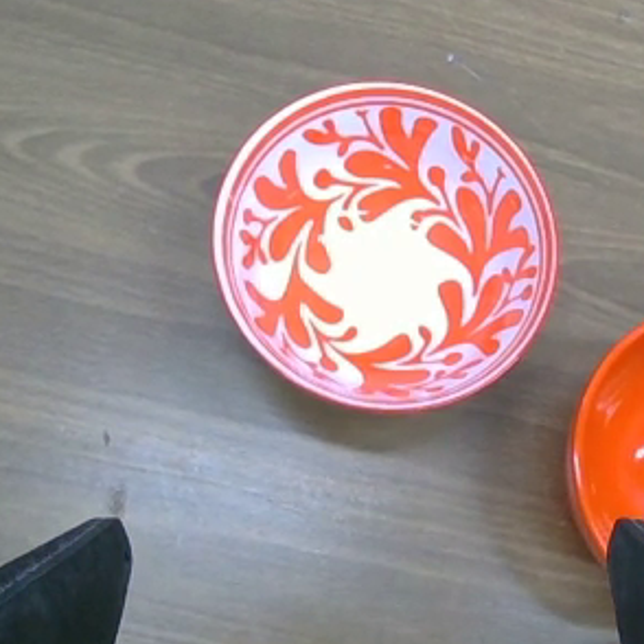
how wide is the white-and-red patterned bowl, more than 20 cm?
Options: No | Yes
No
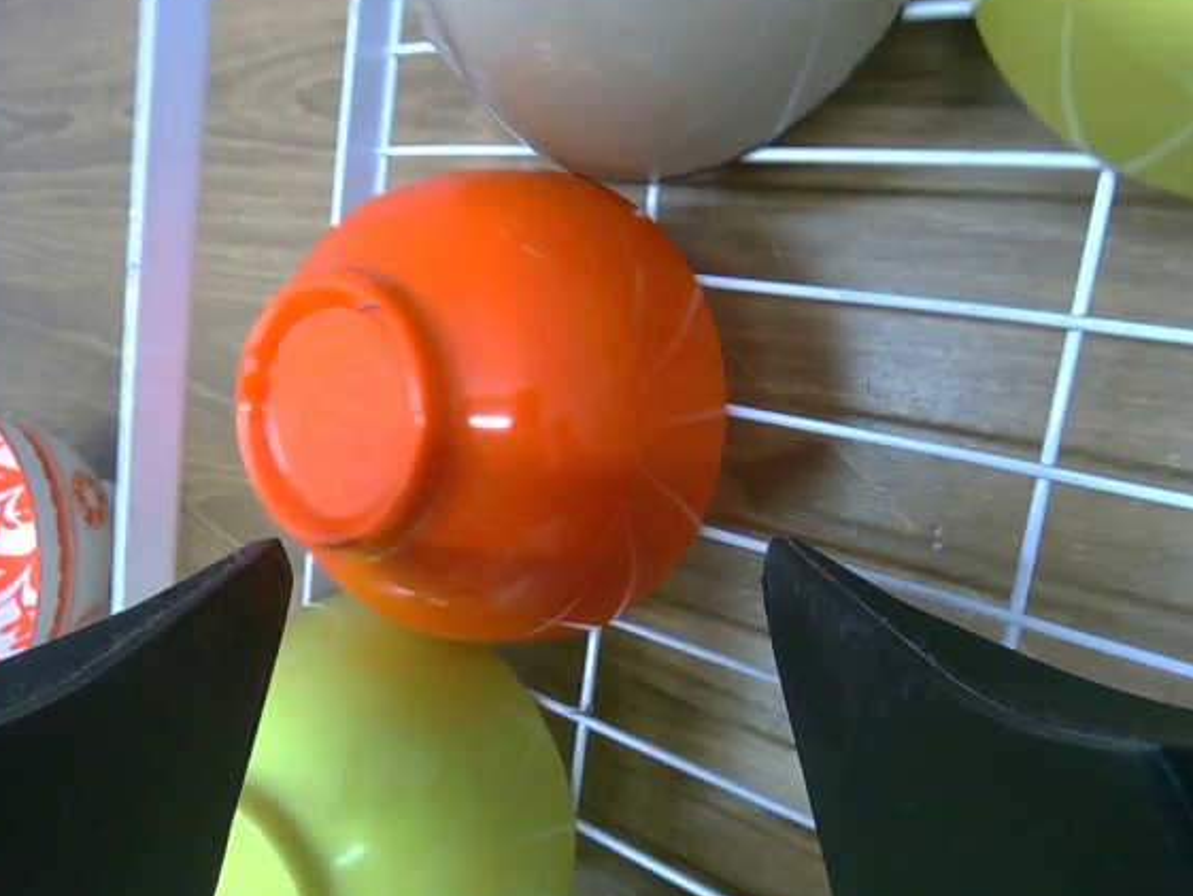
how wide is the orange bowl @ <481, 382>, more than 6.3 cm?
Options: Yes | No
Yes
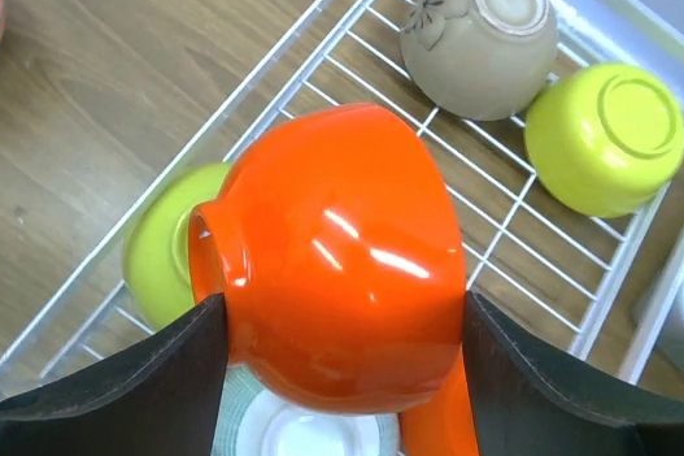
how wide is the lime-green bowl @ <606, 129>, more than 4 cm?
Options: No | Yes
Yes
